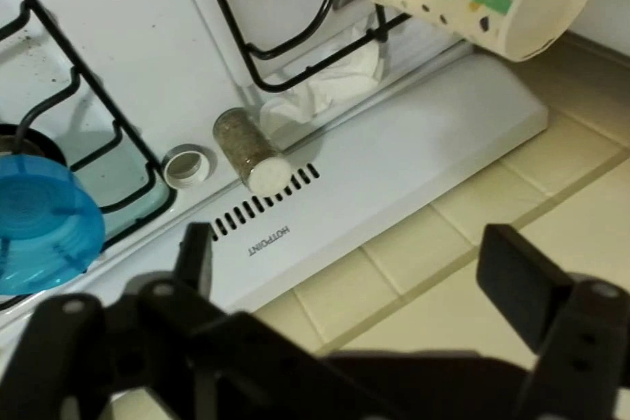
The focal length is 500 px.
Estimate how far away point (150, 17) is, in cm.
39.0
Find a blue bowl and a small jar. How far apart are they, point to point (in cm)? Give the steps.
Blue bowl: pixel (18, 224), depth: about 41.9 cm
Small jar: pixel (262, 168), depth: about 41.0 cm
Difference in the image plane: about 21.1 cm
Depth difference = 41.9 - 41.0 = 0.9 cm
Total distance = sqrt(difference in the image plane^2 + depth difference^2) = sqrt(21.1^2 + 0.9^2) = 21.1 cm
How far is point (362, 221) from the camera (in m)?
0.482
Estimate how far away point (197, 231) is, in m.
0.146
